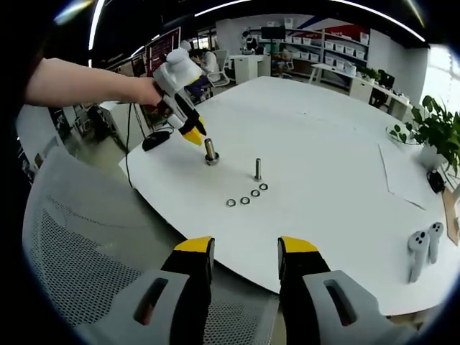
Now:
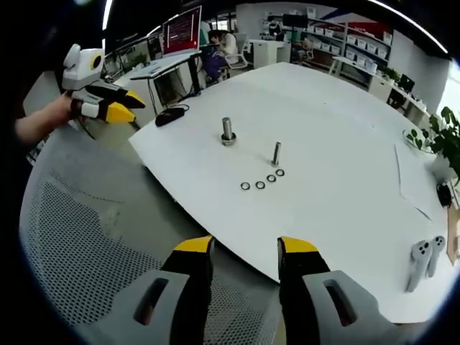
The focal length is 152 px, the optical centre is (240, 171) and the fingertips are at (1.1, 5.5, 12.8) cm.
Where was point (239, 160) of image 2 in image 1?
[223, 178]
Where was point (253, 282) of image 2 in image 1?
[247, 292]
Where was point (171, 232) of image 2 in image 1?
[164, 250]
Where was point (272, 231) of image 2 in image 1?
[260, 241]
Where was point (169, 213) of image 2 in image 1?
[161, 232]
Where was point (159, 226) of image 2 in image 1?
[152, 245]
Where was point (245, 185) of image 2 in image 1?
[231, 201]
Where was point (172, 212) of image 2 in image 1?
[164, 232]
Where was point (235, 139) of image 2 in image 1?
[218, 158]
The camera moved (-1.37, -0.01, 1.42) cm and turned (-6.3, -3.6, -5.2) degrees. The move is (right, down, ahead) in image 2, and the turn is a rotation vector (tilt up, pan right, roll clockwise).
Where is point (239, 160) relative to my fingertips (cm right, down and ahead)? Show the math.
In image 1: (223, 178)
Lens distortion: small
With the camera's turn undone = (223, 178) rotated by (6.3, 3.6, 5.2) degrees = (233, 160)
Shift in x = 233 − 239 = -6 px, too small to triangulate
Depth ≈ 33.3 cm
Right of the camera = (x − centre x) × depth / focal length = (239 − 240) × 33.3 / 152 = -0.2 cm
Down from the camera = (y − centre y) × depth / focal length = (160 − 171) × 33.3 / 152 = -2.4 cm
From the fingertips = (right, down, depth) − fingertips = (-0.2, -2.4, 33.3) − (1.1, 5.5, 12.8) = (-1.3, -7.9, 20.5) cm
Between the fingers? no
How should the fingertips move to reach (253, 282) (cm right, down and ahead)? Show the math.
In image 1: (247, 292)
Lens distortion: too large to triangulate
Depth ≈ 18.9 cm
Right of the camera ≈ 2.0 cm
Down from the camera ≈ 17.2 cm
From the fingertips = (right, down, depth) − fingertips = (2.0, 17.2, 18.9) − (1.1, 5.5, 12.8) = (0.9, 11.7, 6.1) cm
Between the fingers? no
